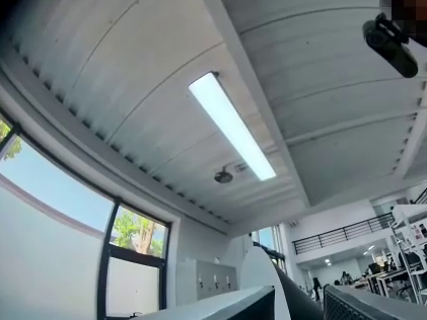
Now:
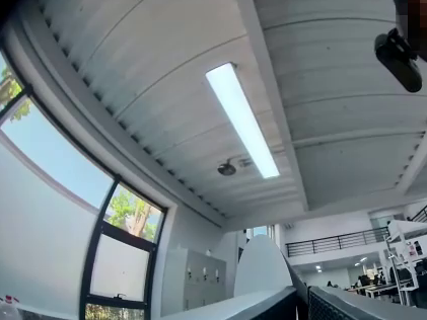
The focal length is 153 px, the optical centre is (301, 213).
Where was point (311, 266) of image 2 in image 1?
[320, 261]
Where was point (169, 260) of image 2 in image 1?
[180, 273]
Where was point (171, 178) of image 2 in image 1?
[171, 193]
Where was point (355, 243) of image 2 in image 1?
[361, 232]
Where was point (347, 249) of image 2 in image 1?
[353, 239]
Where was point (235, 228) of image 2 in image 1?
[241, 233]
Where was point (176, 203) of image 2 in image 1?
[179, 216]
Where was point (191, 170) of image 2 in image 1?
[188, 182]
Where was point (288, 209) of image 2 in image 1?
[290, 207]
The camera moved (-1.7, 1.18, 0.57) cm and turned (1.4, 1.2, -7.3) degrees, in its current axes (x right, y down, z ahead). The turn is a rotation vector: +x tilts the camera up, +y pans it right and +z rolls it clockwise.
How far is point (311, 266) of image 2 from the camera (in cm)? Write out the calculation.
Same point in image 1: (320, 261)
Lens distortion: small
With the camera's turn undone = (320, 261) rotated by (-1.4, -1.2, 7.3) degrees = (310, 267)
Shift in x = 310 − 311 = -1 px, too small to triangulate
Depth ≈ 538.6 cm
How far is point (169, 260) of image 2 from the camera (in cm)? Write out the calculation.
Same point in image 1: (180, 273)
Lens distortion: too large to triangulate
Depth ≈ 160.9 cm
